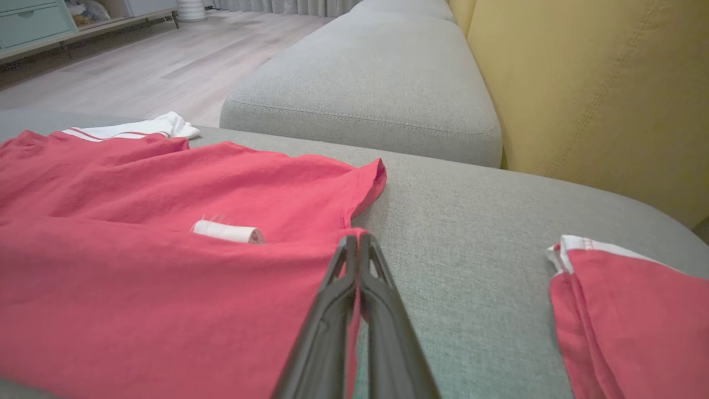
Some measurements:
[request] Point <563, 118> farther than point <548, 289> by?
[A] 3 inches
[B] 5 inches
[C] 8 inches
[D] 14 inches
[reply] C
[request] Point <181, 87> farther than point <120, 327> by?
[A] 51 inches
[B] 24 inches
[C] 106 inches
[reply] A
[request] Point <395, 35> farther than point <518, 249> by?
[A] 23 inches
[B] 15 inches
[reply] A
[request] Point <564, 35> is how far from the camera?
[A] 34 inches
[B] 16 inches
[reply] B
